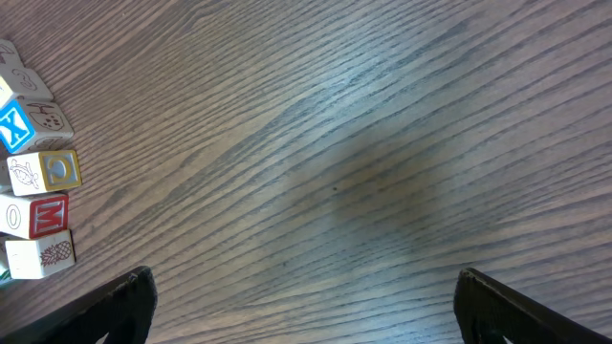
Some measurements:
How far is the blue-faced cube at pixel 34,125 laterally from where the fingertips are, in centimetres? Maybe 19.3 centimetres left.
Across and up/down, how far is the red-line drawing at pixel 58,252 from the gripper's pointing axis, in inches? You'd move 7.8 inches left and 3.6 inches down.
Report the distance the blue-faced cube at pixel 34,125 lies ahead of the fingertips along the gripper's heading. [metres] Approx. 0.141 metres.
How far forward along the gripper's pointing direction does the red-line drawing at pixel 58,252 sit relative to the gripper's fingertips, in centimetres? Still 12.4 centimetres.
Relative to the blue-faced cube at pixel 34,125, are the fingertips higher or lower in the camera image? The fingertips are lower in the camera image.
